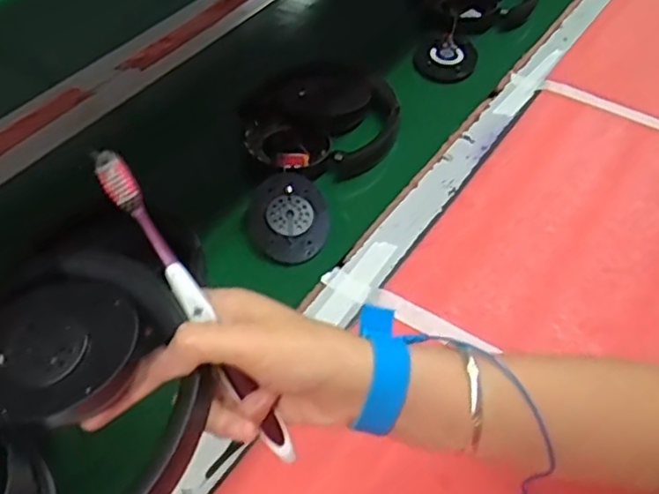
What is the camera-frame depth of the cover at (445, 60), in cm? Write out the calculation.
Edges: (412, 60), (477, 60)
Real size across the line of sight: about 7.1 cm
Size in the image = 477 - 412 = 65 px
Focal length: about 670 px
Depth = focal length * real size / size in the image = 670 * 7.1 / 65 = 73.2 cm
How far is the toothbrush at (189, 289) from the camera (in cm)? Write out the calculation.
Edges: (99, 151), (288, 463)
Real size across the line of sight: about 18.8 cm
Size in the image = sqrt((288 - 99)^2 + (463 - 151)^2) = 365 px
Depth = focal length * real size / size in the image = 670 * 18.8 / 365 = 34.5 cm
